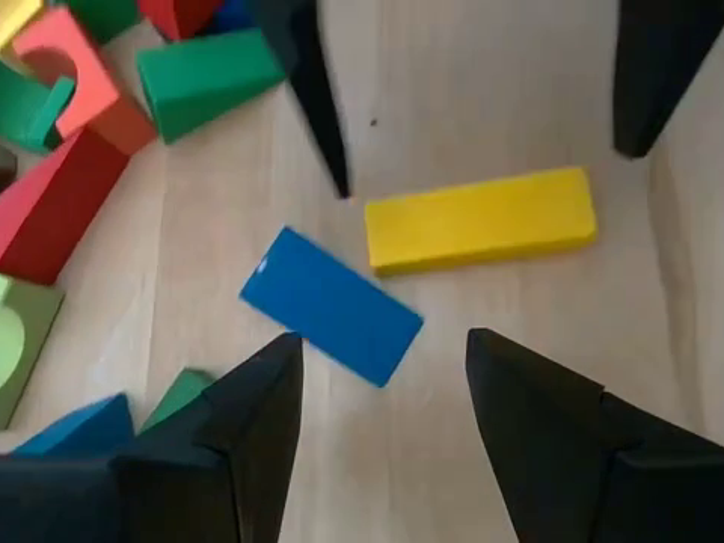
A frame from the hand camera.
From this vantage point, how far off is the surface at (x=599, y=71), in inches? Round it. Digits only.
8
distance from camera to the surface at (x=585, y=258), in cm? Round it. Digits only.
17
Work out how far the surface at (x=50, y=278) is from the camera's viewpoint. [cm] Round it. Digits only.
20
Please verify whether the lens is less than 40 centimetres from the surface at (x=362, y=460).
Yes.
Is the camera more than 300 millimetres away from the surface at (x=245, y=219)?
No.
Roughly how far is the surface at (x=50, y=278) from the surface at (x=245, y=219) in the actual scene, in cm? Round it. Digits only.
9
